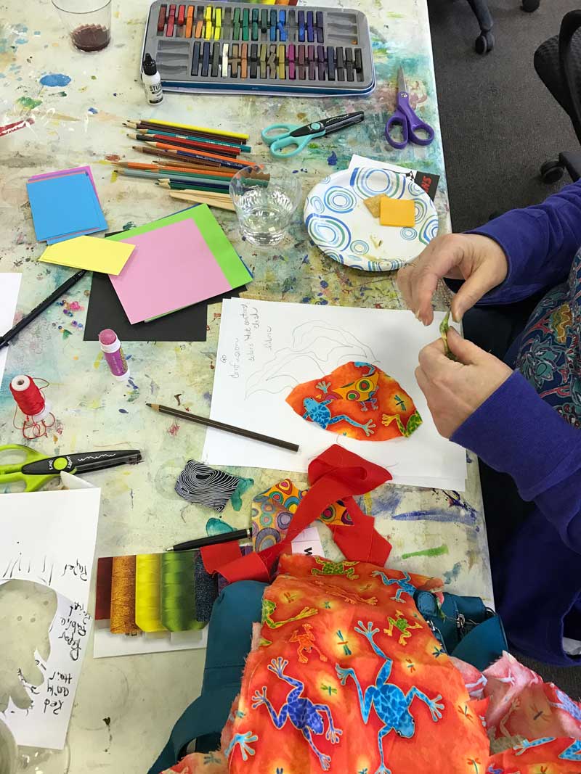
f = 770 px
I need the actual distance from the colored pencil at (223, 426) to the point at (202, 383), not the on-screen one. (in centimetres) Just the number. 6.2
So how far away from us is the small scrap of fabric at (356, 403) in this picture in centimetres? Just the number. 84.2
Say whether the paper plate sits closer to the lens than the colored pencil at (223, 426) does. No.
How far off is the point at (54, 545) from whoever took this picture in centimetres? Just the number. 72.9
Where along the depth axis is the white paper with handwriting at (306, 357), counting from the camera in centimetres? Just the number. 86.7
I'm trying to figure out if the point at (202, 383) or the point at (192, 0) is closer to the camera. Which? point at (202, 383)
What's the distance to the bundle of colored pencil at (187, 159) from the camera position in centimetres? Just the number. 98.1
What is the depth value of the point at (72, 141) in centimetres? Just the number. 99.7
